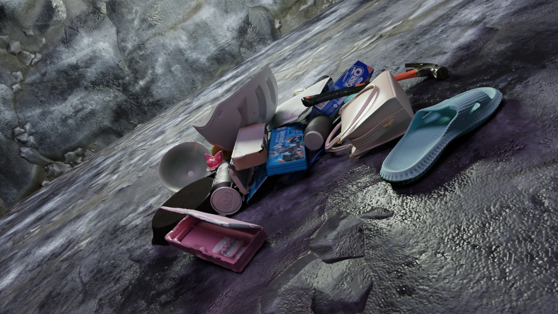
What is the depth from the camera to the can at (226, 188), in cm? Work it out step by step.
Opposite edges: (217, 167), (237, 212)
True span across the view ≈ 11.6 cm
Span in pixels = sqrt((237 - 217)^2 + (212 - 167)^2) = 49 px
Focal length ≈ 400 px
Distance = focal length * true span / span in pixels = 400 * 11.6 / 49 = 94.7 cm
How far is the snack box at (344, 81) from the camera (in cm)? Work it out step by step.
Opposite edges: (363, 62), (312, 117)
True span across the view ≈ 19.9 cm
Span in pixels = sqrt((363 - 312)^2 + (117 - 62)^2) = 75 px
Distance = focal length * true span / span in pixels = 400 * 19.9 / 75 = 106.1 cm
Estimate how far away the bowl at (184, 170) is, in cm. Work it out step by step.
Opposite edges: (159, 177), (210, 151)
True span across the view ≈ 17.7 cm
Span in pixels = sqrt((210 - 159)^2 + (177 - 151)^2) = 57 px
Distance = focal length * true span / span in pixels = 400 * 17.7 / 57 = 124.2 cm
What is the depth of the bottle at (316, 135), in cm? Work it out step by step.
Opposite edges: (325, 115), (308, 149)
True span across the view ≈ 8.9 cm
Span in pixels = sqrt((325 - 308)^2 + (149 - 115)^2) = 38 px
Distance = focal length * true span / span in pixels = 400 * 8.9 / 38 = 93.7 cm
